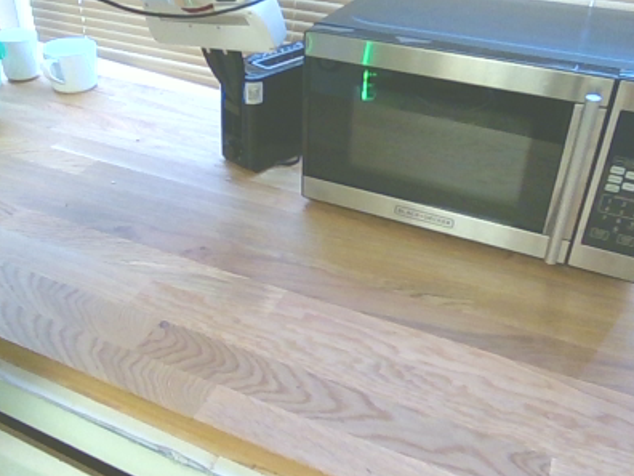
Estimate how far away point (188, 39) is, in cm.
84.2
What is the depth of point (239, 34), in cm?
79.3
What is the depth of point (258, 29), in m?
0.773
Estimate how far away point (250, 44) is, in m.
0.797
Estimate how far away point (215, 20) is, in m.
0.797
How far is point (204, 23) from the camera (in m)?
0.807
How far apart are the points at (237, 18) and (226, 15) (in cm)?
1.6
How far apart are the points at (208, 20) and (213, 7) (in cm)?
2.9
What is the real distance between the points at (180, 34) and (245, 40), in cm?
10.4
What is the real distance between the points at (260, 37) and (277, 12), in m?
0.038
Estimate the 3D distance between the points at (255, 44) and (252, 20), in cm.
3.6
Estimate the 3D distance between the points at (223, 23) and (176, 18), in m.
0.073
